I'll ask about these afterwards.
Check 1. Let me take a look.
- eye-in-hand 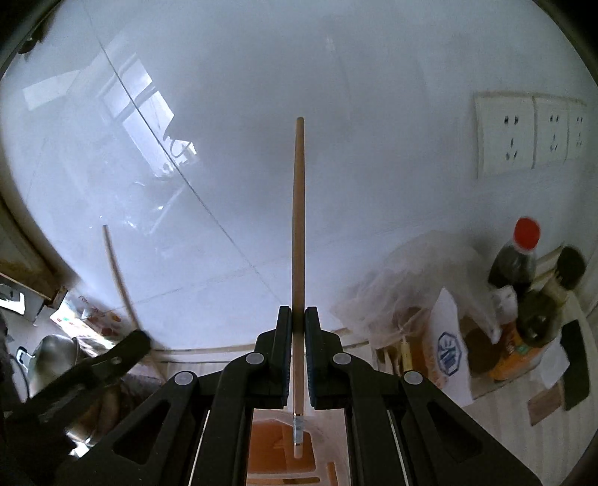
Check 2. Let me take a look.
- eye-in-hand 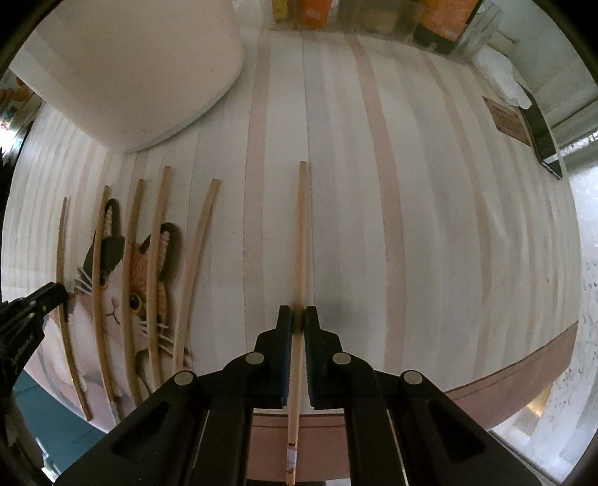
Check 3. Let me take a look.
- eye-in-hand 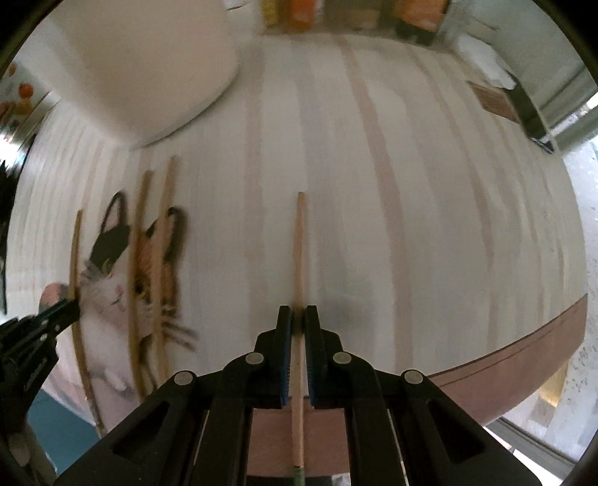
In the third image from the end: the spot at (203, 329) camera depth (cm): 37.2
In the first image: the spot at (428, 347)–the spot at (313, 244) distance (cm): 16.9
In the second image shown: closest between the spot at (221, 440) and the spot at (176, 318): spot at (221, 440)
